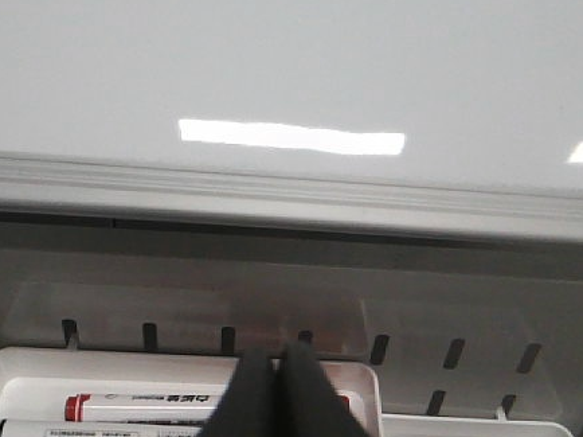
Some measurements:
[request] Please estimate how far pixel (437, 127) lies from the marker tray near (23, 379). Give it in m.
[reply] about 0.244 meters
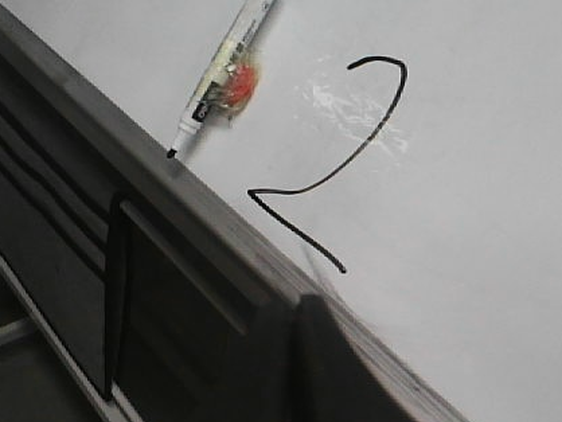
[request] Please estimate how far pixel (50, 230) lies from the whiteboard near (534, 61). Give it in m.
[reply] about 0.580 meters
